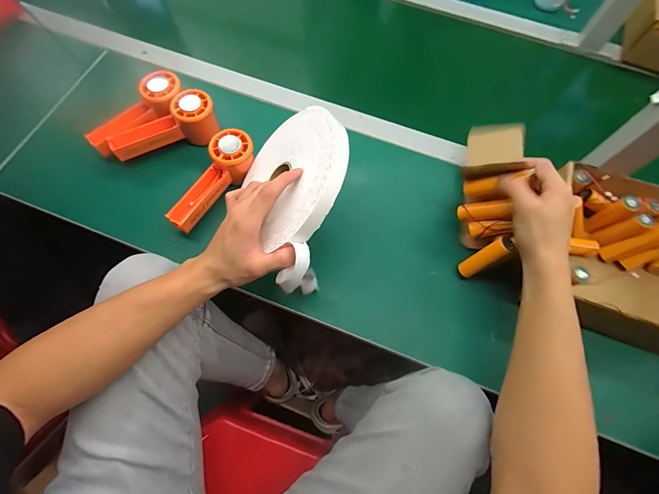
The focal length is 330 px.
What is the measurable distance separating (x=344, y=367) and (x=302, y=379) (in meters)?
0.105

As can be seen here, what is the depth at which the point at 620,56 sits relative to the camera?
59.9 centimetres

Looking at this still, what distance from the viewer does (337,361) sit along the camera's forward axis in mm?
800

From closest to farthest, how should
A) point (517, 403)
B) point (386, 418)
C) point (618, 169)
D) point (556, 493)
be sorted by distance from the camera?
point (556, 493), point (517, 403), point (386, 418), point (618, 169)

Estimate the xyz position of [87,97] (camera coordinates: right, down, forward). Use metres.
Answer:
(-0.399, -0.246, 0.536)

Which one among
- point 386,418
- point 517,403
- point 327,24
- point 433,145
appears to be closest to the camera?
point 517,403

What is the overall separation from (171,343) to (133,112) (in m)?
0.334

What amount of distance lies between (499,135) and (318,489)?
0.511m

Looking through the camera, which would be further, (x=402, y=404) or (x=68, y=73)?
(x=68, y=73)

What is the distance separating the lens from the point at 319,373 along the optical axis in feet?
2.644

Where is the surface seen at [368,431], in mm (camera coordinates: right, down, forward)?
(44, 207, 365)

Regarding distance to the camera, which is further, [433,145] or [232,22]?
[232,22]

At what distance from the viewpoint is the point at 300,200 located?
0.329 m

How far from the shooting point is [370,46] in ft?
3.224

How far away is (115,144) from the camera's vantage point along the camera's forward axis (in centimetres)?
45.0

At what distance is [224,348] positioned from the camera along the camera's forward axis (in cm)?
48.7

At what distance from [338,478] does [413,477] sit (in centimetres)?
8.8

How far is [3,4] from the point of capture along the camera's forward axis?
0.550m

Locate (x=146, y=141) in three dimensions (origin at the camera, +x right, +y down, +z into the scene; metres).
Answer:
(-0.258, -0.148, 0.458)

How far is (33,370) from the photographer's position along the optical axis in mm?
300

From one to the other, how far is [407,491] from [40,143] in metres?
0.683

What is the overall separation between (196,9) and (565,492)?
1371 mm

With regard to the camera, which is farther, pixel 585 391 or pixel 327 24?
pixel 327 24
